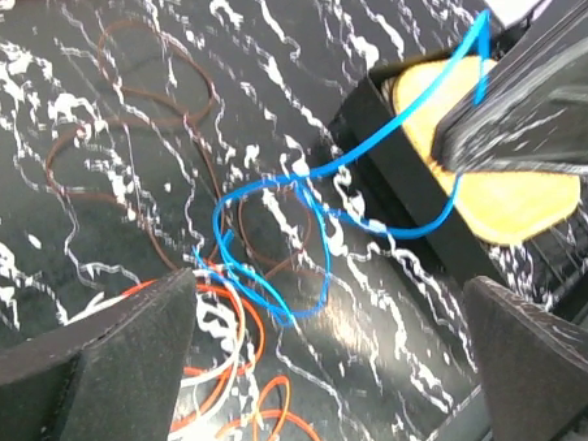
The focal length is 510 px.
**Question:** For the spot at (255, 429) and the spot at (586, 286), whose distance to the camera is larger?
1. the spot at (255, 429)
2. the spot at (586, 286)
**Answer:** 2

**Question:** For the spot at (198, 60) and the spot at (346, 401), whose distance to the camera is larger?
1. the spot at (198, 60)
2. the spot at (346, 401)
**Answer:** 1

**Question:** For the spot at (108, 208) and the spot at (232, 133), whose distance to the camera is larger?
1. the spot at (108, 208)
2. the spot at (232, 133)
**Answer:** 2

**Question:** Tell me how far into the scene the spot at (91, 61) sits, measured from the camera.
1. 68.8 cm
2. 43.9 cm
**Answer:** 2

